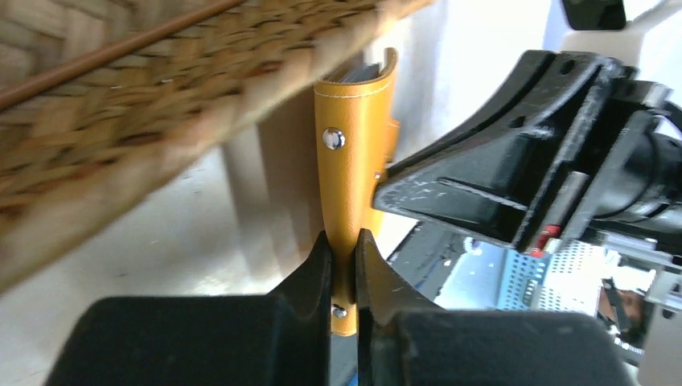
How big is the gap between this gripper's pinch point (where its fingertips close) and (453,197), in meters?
0.067

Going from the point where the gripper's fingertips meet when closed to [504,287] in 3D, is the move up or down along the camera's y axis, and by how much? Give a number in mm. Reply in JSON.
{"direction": "down", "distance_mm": 188}

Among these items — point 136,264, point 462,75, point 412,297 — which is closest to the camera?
point 412,297

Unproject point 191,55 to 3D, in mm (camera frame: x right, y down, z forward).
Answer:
(-36, -32, 80)

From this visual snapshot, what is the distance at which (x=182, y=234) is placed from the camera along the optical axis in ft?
0.360

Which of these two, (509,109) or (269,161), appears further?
(509,109)

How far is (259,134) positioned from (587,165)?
0.157m

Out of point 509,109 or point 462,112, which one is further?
point 462,112

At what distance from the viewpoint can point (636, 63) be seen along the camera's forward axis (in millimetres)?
170

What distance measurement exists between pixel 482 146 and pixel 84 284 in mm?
164

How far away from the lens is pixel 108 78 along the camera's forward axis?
7.5 centimetres

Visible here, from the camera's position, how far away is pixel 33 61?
0.226 feet

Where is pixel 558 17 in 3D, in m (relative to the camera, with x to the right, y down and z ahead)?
(0.322, -0.267, 0.522)

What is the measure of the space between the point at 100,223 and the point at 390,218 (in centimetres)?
20.8

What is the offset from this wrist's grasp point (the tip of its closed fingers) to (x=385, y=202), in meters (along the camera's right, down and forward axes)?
(0.020, -0.015, 0.028)

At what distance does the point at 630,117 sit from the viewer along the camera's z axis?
5.98 inches

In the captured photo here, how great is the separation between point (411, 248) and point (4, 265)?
264mm

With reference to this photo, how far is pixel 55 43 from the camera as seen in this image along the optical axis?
0.234 feet

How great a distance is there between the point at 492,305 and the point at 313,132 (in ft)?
2.458

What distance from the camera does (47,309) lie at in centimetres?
8.5

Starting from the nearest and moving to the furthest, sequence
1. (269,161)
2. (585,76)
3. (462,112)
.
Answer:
(269,161), (585,76), (462,112)

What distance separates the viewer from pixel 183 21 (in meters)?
0.088

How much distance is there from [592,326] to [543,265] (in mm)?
748

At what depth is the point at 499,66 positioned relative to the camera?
14.26 inches

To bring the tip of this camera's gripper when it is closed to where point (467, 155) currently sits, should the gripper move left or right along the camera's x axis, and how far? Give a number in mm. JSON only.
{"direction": "right", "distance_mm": 60}

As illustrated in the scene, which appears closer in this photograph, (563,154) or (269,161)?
(269,161)

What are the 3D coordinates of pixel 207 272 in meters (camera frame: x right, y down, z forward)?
(-0.049, 0.028, 0.122)
